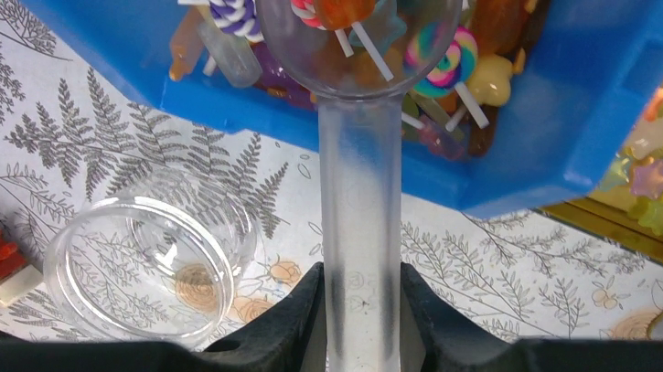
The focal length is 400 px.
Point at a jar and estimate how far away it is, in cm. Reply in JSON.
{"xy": [147, 258], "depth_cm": 25.1}
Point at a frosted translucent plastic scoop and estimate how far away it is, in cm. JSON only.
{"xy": [360, 98], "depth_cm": 10.9}
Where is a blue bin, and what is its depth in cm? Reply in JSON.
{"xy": [611, 43], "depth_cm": 9.7}
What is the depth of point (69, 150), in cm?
22.2
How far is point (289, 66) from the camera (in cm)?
10.9
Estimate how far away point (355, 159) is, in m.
0.114
